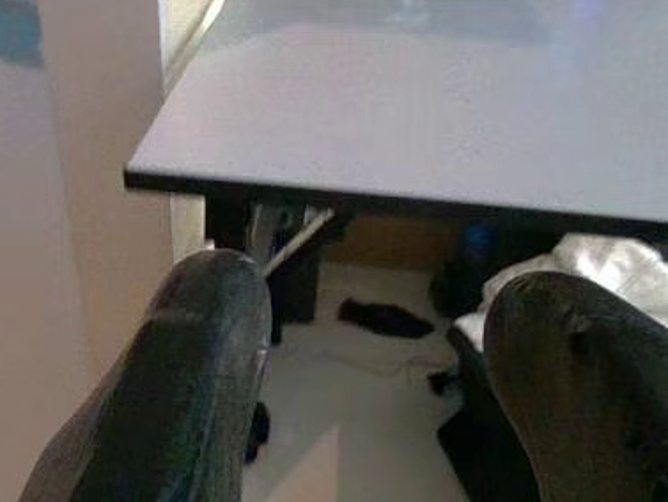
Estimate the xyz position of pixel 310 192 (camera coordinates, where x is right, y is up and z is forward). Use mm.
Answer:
(-13, 33, 402)

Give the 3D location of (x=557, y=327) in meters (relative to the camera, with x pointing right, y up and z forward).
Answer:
(0.026, -0.009, 0.085)

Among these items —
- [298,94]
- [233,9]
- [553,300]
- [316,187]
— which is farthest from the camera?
[233,9]

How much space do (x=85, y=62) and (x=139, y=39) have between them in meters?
0.049

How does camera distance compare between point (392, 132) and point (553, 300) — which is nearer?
point (553, 300)

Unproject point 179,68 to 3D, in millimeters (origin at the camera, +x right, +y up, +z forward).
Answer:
(-126, 148, 581)

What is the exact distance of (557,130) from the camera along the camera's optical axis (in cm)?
49.2

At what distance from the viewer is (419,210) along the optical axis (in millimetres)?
404

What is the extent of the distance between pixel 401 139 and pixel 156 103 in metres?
0.202

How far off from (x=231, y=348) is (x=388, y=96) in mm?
465

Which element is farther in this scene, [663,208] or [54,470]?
[663,208]

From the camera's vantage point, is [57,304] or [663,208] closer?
[663,208]

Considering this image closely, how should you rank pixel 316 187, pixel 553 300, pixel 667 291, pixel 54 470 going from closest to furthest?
pixel 54 470 → pixel 553 300 → pixel 316 187 → pixel 667 291

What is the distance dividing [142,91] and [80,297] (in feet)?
0.796

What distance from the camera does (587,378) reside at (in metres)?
0.077

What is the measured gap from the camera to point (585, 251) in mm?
940

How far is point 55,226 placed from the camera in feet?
2.110

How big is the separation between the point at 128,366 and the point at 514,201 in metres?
0.360

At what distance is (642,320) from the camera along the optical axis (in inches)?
3.18

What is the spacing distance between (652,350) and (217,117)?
0.414 meters

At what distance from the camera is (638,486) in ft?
0.217

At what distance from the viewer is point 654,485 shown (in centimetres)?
6.4

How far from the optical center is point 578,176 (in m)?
0.438
